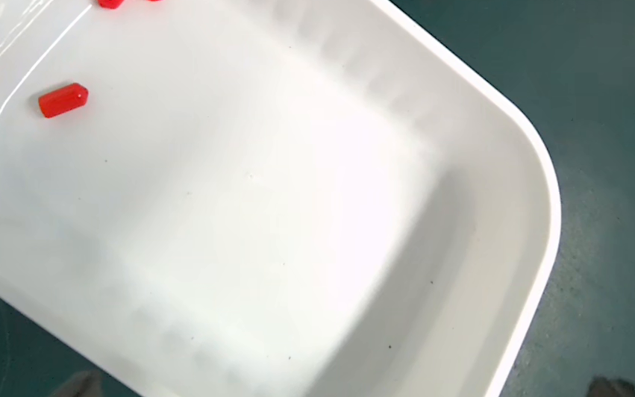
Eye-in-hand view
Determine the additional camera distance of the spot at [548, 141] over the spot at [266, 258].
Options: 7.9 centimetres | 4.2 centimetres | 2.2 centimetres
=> 4.2 centimetres
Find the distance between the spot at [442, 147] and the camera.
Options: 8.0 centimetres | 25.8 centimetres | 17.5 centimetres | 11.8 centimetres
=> 25.8 centimetres
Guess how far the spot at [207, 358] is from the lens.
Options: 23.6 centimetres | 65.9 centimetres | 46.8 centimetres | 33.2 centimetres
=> 23.6 centimetres
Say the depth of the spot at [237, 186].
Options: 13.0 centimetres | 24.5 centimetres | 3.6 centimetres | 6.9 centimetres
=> 24.5 centimetres
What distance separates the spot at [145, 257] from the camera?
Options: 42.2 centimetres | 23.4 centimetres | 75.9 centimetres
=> 23.4 centimetres
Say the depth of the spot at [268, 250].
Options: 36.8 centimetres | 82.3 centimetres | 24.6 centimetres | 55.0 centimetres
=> 24.6 centimetres
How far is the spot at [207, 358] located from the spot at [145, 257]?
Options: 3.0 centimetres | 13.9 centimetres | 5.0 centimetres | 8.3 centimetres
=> 5.0 centimetres
